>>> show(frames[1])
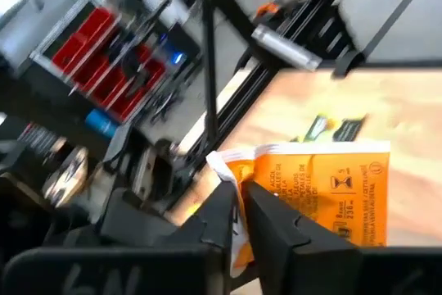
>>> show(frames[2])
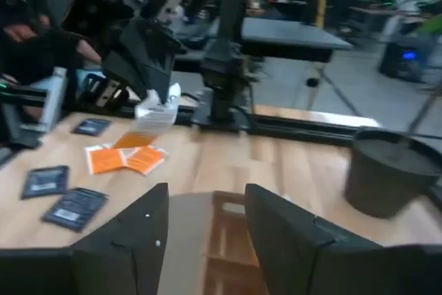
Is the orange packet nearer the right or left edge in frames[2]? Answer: left
